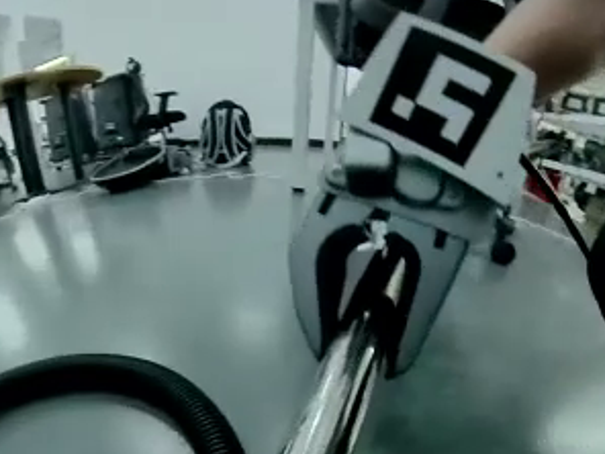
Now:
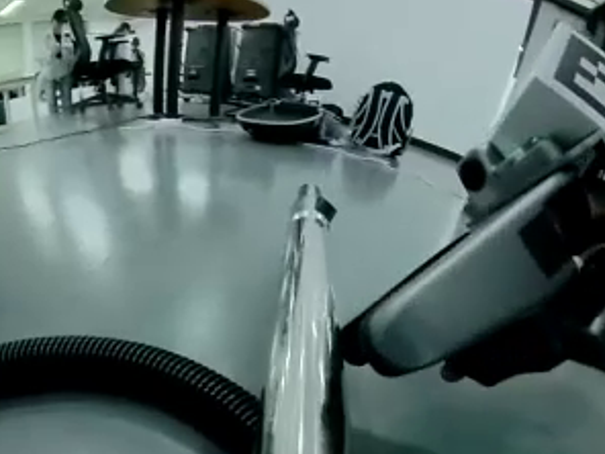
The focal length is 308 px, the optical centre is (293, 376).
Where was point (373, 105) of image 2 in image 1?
[212, 126]
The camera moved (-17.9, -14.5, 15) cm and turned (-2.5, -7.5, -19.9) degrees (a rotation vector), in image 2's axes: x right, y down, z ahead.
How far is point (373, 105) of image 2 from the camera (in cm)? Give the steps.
Same point in image 1: (212, 126)
Lens distortion: too large to triangulate
Depth: about 141.3 cm
